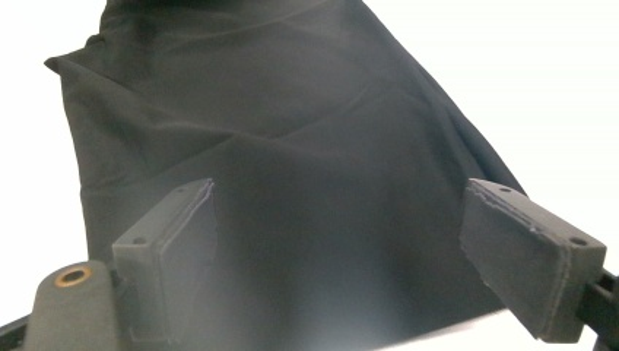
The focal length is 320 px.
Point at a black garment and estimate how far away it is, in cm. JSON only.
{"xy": [267, 95], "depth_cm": 19.1}
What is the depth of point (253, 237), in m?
0.13
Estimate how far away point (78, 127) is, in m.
0.19
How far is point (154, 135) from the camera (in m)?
0.18
